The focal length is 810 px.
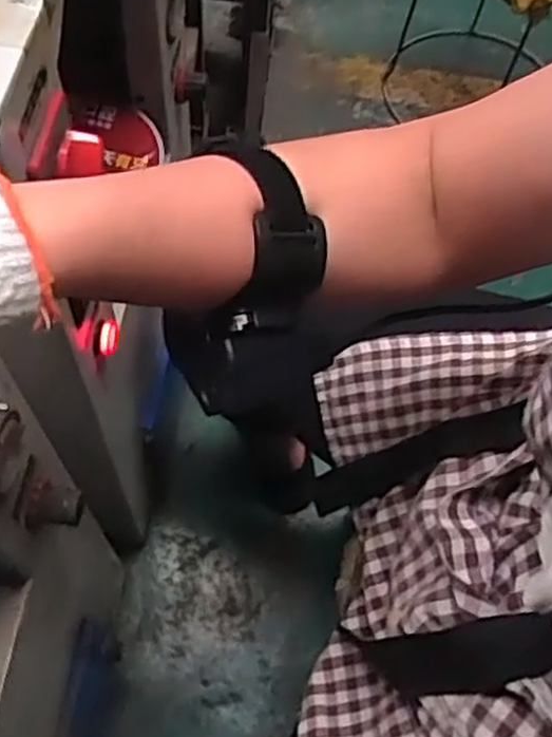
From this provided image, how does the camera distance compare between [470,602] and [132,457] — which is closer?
[470,602]

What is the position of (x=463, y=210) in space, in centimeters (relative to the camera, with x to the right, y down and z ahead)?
(8.9, -7.5, 37.9)

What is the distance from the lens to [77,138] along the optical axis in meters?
0.47

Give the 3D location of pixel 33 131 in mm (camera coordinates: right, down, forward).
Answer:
(-133, -130, 431)

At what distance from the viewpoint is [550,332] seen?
0.60 metres

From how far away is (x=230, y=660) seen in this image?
111.0 centimetres

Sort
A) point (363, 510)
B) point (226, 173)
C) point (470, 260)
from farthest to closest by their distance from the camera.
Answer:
1. point (363, 510)
2. point (470, 260)
3. point (226, 173)

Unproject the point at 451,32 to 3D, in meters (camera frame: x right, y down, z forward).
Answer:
(0.367, -0.703, 1.643)

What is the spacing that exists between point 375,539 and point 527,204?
0.30m

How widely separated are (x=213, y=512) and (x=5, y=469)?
2.254ft

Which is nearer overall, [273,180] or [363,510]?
[273,180]

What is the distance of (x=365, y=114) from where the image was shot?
5.048 ft

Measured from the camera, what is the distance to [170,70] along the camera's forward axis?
779 millimetres

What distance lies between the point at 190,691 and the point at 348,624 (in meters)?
0.56

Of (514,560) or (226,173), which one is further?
(514,560)

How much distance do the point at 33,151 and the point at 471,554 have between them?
0.32 m

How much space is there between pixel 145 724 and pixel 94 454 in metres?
0.34

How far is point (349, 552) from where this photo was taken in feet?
2.30

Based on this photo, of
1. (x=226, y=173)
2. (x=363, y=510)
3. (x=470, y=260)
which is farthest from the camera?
(x=363, y=510)

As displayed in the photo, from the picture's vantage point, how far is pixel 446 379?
1.965ft

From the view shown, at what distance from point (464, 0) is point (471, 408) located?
131.3 centimetres

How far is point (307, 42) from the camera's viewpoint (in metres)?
1.62

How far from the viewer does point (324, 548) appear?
118.4 cm
